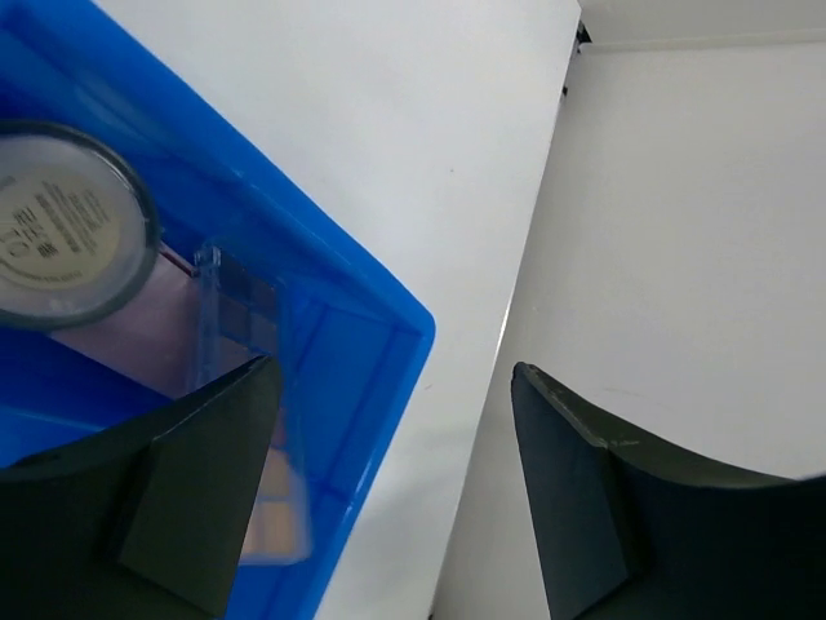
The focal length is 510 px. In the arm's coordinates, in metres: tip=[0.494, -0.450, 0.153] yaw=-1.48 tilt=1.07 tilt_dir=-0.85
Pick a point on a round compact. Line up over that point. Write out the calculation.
Round compact: pixel (79, 218)
Going straight down, the gripper lands at: (210, 313)
Error right in the picture ≈ -0.041 m
Error up in the picture ≈ 0.043 m
Picture right, in the arm's axes = (cos(yaw), sin(yaw)) = (cos(-1.48), sin(-1.48)) = (0.091, -0.996)
Picture up, in the arm's axes = (-sin(yaw), cos(yaw)) = (0.996, 0.091)
Move = error right × picture right + error up × picture up = -0.041 × (0.091, -0.996) + 0.043 × (0.996, 0.091) = (0.039, 0.045) m
Target = tip + move = (0.494, -0.450) + (0.039, 0.045) = (0.533, -0.405) m
Length of the move = √(0.039² + 0.045²) = 0.060 m
Lined up to begin with (within 0.02 m)? 0.060 ≥ 0.02, so no
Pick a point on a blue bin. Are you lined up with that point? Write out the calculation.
Blue bin: pixel (72, 70)
Going straight down, the gripper lands at: (210, 313)
Error right in the picture ≈ -0.048 m
Error up in the picture ≈ 0.080 m
Picture right, in the arm's axes = (cos(yaw), sin(yaw)) = (cos(-1.48), sin(-1.48)) = (0.091, -0.996)
Picture up, in the arm's axes = (-sin(yaw), cos(yaw)) = (0.996, 0.091)
Move = error right × picture right + error up × picture up = -0.048 × (0.091, -0.996) + 0.080 × (0.996, 0.091) = (0.075, 0.055) m
Target = tip + move = (0.494, -0.450) + (0.075, 0.055) = (0.569, -0.395) m
Length of the move = √(0.075² + 0.055²) = 0.093 m
Lined up (within 0.02 m)? 0.093 ≥ 0.02, so no
